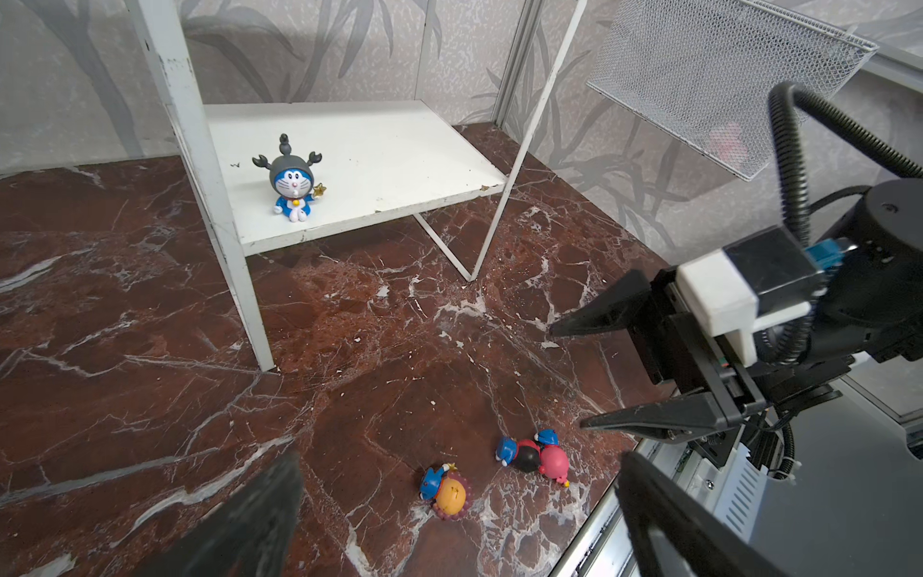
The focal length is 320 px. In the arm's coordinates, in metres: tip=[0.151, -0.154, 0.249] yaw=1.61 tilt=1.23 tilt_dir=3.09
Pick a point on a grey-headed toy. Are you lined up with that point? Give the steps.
Grey-headed toy: pixel (290, 169)
Where the gripper would land if lowered vertically: (382, 565)
Offset right in the picture ≈ -0.111 m
Offset up in the picture ≈ 0.188 m
Picture right, in the arm's axes = (cos(yaw), sin(yaw)) = (cos(1.61), sin(1.61)) = (-0.039, 0.999)
Picture up, in the arm's axes = (-sin(yaw), cos(yaw)) = (-0.999, -0.039)
Move = offset right · picture right + offset up · picture up = -0.111 · (-0.039, 0.999) + 0.188 · (-0.999, -0.039) = (-0.183, -0.118) m
New position = tip + move = (0.151, -0.154) + (-0.183, -0.118) = (-0.032, -0.272) m
Distance to move = √((-0.183)² + (-0.118)²) = 0.218 m
Lined up (within 0.02 m)? 0.218 ≥ 0.02, so no
